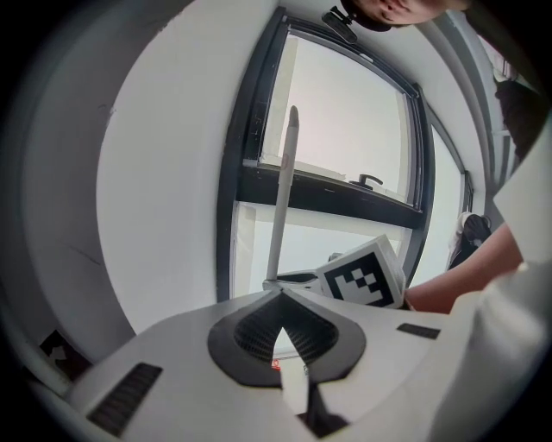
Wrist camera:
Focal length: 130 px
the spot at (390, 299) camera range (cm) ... 7.7
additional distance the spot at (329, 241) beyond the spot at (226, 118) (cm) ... 24.4
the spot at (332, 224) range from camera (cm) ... 43.8
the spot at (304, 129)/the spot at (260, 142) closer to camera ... spot at (260, 142)
